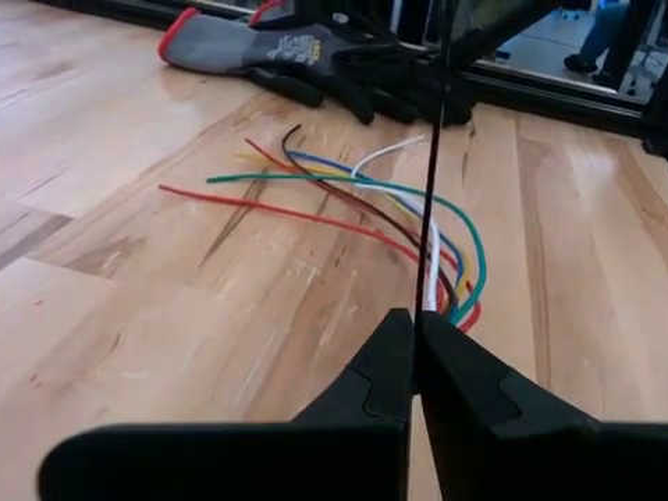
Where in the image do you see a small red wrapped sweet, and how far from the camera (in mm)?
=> I'd need a view that shows the small red wrapped sweet, and this one doesn't.
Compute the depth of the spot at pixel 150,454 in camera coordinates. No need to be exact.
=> The camera is 36mm from the spot at pixel 150,454.
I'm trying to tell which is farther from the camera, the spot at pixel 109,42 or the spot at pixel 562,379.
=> The spot at pixel 109,42 lies farther out.
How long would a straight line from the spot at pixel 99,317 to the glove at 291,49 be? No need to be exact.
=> Around 303mm.
